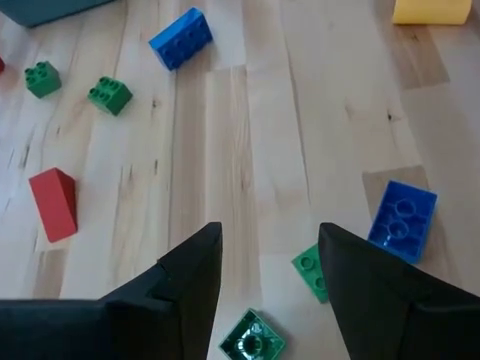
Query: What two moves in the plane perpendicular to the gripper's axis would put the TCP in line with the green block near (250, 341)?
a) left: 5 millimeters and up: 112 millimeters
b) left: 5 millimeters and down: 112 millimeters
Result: b
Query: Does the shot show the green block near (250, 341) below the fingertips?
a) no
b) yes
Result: b
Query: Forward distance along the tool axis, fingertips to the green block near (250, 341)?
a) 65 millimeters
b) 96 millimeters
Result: a
